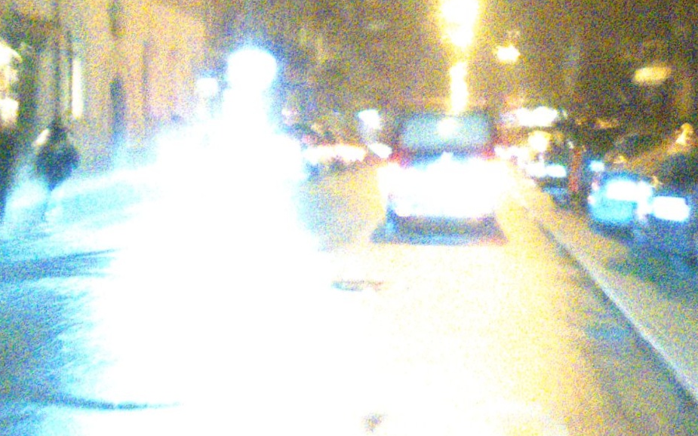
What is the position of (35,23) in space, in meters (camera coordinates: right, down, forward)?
(-6.01, -3.57, 23.85)

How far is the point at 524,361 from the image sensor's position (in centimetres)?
854

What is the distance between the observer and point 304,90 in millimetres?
61646

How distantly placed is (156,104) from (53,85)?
872cm

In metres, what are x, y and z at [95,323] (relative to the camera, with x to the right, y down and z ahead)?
(-1.98, 0.78, 9.90)

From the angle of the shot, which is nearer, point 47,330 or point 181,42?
point 47,330

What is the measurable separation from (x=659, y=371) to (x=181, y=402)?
3201mm

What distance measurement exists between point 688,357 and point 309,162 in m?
27.8

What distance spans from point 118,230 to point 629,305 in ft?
30.3

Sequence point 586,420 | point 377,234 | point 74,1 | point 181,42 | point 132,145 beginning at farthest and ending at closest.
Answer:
point 181,42 > point 132,145 > point 74,1 > point 377,234 > point 586,420

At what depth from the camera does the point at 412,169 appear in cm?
1887

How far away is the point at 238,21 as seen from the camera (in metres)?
43.4

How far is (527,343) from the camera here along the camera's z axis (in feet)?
30.3

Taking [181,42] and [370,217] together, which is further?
[181,42]

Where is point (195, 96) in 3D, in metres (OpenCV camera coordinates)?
(-4.61, -3.49, 37.13)

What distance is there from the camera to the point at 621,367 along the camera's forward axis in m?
8.52

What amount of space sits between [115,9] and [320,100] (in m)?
25.0

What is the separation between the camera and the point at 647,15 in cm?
3315

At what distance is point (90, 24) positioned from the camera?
1089 inches

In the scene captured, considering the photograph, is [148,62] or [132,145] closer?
[132,145]

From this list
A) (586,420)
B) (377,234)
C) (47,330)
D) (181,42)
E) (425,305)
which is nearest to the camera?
(586,420)

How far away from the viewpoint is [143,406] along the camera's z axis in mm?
7104

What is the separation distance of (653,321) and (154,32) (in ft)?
81.8
